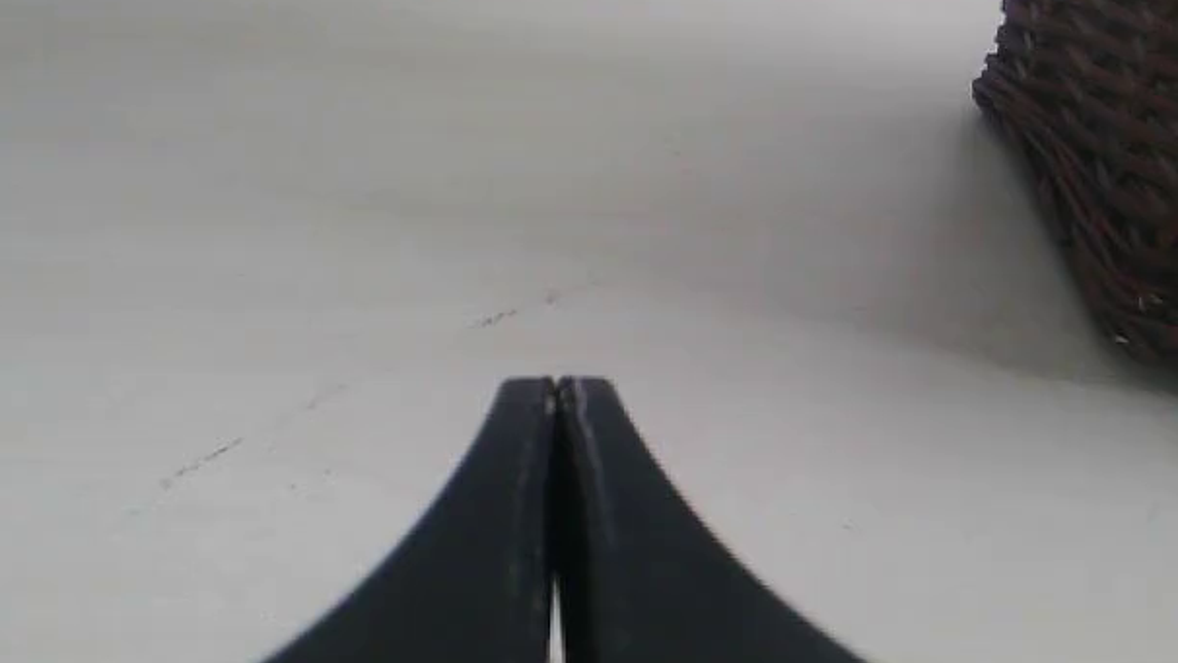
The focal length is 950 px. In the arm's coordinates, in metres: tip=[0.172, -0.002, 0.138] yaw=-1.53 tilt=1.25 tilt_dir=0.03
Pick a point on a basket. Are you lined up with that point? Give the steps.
Basket: pixel (1075, 84)
Spot straight below the gripper: below the image
Error right in the image: about 0.238 m
Error up in the image: about 0.296 m
Image right, in the arm's axes = (cos(yaw), sin(yaw)) = (cos(-1.53), sin(-1.53)) = (0.041, -0.999)
Image up, in the arm's axes = (-sin(yaw), cos(yaw)) = (0.999, 0.041)
Move = error right * image right + error up * image up = 0.238 * (0.041, -0.999) + 0.296 * (0.999, 0.041) = (0.305, -0.226) m
New position = tip + move = (0.172, -0.002) + (0.305, -0.226) = (0.477, -0.228) m
Length of the move = sqrt(0.305^2 + (-0.226)^2) = 0.380 m
Lined up (within 0.02 m)? 0.380 >= 0.02, so no
